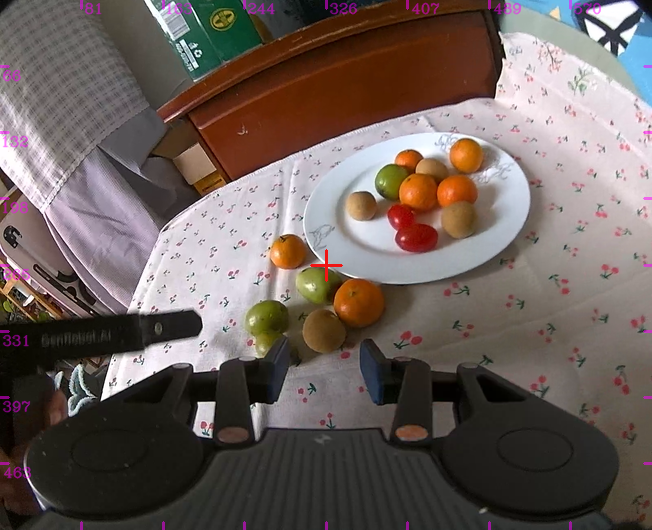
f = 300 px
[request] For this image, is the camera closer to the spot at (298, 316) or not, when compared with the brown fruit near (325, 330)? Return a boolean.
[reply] False
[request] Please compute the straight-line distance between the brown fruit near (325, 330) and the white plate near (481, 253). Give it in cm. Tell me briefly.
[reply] Around 11.6 centimetres, point to point.
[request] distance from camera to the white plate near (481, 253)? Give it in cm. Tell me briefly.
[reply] Somewhere near 18.4 centimetres.
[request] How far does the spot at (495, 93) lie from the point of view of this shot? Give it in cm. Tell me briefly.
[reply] It's about 32.0 centimetres away.
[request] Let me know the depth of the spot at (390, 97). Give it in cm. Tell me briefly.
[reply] 34.6 centimetres, roughly.
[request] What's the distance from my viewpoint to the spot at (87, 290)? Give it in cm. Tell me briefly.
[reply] 67.0 centimetres from the camera.
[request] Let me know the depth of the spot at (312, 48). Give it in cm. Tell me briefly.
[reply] Depth: 29.1 centimetres.
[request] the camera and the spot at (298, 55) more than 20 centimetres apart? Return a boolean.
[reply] True
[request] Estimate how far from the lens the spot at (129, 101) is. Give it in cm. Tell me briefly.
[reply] It's 48.5 centimetres away.
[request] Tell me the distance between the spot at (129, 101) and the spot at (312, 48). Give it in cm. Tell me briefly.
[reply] ~46.8 centimetres
